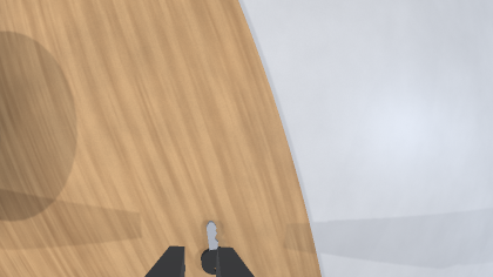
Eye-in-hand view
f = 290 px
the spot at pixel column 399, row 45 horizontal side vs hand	Right.
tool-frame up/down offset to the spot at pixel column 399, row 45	11 centimeters up.
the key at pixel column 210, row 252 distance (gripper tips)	4 centimeters.
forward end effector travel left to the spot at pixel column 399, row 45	5 centimeters.
